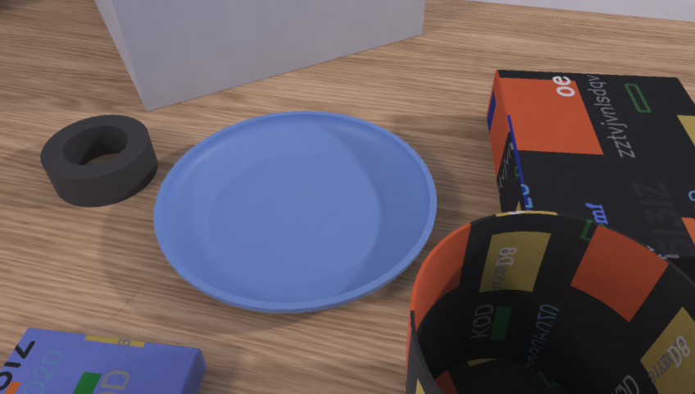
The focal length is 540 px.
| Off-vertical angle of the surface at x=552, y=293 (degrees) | 4 |
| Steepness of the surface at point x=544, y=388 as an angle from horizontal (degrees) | 0 |
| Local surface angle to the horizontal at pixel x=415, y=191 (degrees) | 32 |
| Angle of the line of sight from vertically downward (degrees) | 46 |
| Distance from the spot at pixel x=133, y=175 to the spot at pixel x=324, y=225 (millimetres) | 100 |
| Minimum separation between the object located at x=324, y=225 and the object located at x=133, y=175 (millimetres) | 17 |
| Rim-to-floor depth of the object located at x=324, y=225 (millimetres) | 13 |
